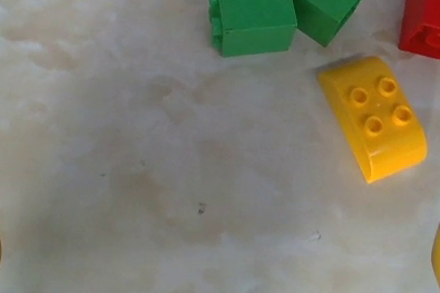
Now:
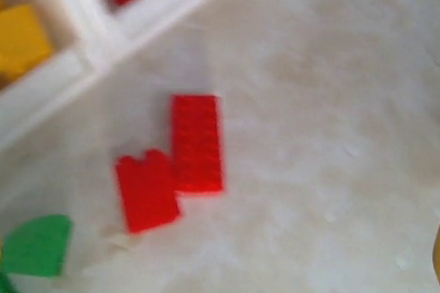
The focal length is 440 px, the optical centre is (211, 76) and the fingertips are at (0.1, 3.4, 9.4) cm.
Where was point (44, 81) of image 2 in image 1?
out of view
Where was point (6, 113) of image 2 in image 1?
out of view
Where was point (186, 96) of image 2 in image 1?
out of view
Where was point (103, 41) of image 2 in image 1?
out of view
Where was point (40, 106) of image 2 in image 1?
out of view
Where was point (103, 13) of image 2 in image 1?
out of view
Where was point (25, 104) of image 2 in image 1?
out of view
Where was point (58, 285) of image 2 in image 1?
[320, 52]
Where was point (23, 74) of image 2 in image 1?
out of view
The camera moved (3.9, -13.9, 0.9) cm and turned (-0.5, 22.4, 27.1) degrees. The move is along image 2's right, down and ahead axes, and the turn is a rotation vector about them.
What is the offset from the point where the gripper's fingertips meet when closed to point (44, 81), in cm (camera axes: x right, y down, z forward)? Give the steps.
Same point in image 1: out of view, so can't triangulate
Depth ≈ 25.1 cm
Right of the camera = (x − centre x) × depth ÷ focal length = (44 − 211) × 25.1 ÷ 440 = -9.5 cm
Down from the camera = (y − centre y) × depth ÷ focal length = (81 − 76) × 25.1 ÷ 440 = 0.3 cm
From the fingertips = (right, down, depth) − fingertips = (-9.5, 0.3, 25.1) − (0.1, 3.4, 9.4) = (-9.6, -3.1, 15.7) cm
Is that point where the fingertips would close? no
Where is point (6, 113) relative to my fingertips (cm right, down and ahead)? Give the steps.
Same point in image 1: out of view, so can't triangulate
Depth ≈ 24.1 cm
Right of the camera ≈ -11.4 cm
Down from the camera ≈ 2.0 cm
From the fingertips = (right, down, depth) − fingertips = (-11.4, 2.0, 24.1) − (0.1, 3.4, 9.4) = (-11.5, -1.4, 14.7) cm
Is that point where the fingertips would close? no
